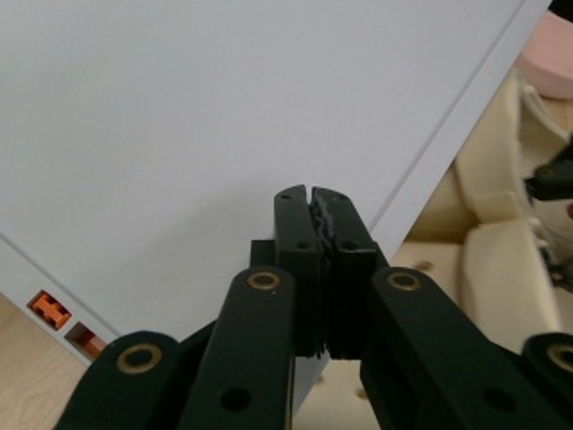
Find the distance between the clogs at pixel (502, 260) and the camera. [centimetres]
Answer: around 17.6cm
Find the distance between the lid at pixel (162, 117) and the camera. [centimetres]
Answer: around 13.5cm
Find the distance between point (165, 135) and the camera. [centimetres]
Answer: around 13.3cm
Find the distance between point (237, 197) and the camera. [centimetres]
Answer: around 12.9cm
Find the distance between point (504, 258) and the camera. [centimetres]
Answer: around 17.6cm
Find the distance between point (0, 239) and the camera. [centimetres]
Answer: around 10.2cm
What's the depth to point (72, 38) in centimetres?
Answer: around 14.1cm
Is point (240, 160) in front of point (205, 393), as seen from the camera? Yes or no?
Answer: no
